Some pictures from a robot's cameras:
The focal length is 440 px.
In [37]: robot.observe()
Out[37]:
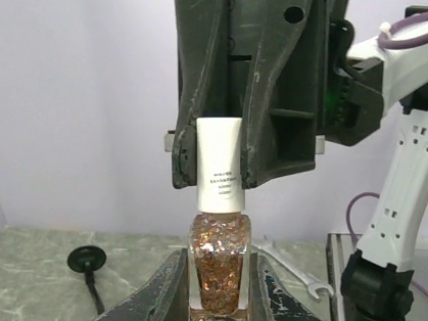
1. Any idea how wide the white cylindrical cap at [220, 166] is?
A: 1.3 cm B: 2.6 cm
A
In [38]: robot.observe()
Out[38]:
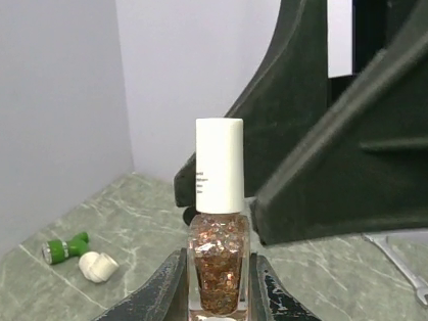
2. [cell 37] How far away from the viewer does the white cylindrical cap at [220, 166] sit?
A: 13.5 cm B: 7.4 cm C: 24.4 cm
A
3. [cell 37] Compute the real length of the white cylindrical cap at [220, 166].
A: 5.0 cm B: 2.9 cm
B
